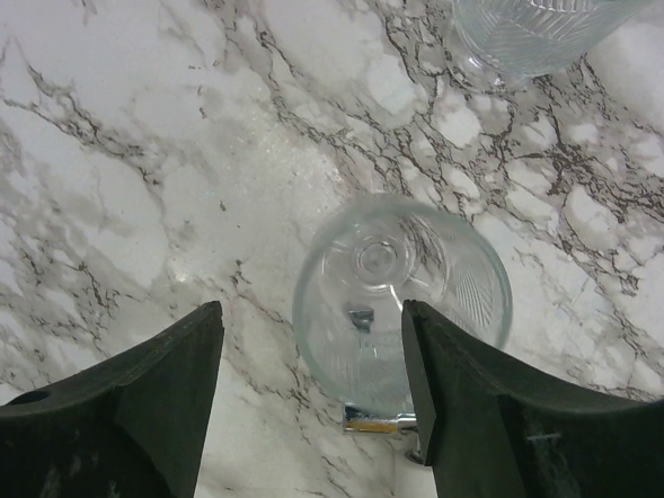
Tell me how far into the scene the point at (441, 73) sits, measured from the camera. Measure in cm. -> It's 24.6 centimetres away.
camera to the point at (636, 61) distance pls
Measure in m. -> Somewhere near 0.243 metres.
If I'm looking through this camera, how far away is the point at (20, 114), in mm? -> 255 millimetres or so.
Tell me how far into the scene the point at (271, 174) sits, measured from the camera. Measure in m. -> Looks like 0.251 metres.
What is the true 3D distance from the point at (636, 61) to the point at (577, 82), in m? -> About 0.034 metres.
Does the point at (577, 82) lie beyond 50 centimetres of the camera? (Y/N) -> N
